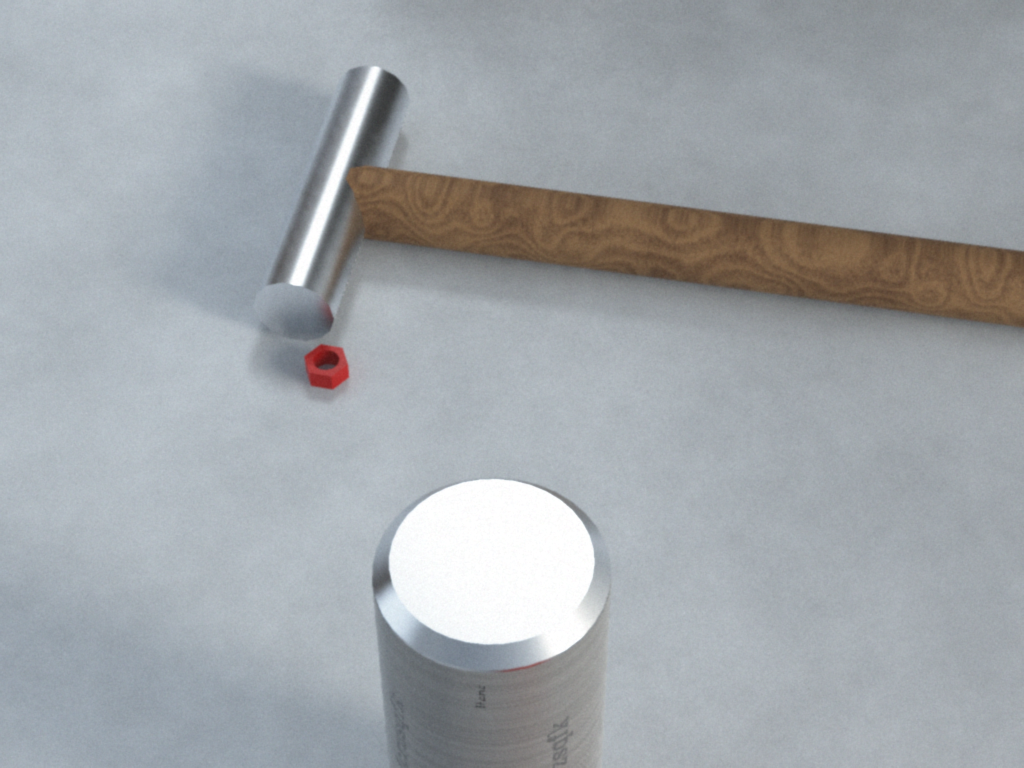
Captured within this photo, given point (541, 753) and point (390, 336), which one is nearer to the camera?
point (541, 753)

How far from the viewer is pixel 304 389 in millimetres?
669

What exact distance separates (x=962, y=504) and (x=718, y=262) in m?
0.11

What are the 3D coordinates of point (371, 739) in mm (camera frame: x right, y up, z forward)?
(-39, -100, 581)

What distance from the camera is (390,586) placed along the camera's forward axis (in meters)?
0.45

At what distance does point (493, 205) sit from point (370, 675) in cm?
17.5

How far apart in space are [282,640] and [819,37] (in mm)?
332

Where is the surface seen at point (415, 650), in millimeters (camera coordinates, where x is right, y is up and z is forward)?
(-21, -57, 445)

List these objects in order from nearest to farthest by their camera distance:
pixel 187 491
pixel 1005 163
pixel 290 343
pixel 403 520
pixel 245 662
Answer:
pixel 403 520 < pixel 245 662 < pixel 187 491 < pixel 290 343 < pixel 1005 163

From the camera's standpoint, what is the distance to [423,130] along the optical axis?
29.61 inches

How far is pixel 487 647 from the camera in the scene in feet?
1.45

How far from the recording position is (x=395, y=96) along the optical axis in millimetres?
732

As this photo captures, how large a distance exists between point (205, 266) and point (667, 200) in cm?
16.2

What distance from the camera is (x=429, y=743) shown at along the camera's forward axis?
470mm

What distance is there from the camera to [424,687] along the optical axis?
0.45 m

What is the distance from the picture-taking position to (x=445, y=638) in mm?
442

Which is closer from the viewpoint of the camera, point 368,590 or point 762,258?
point 368,590

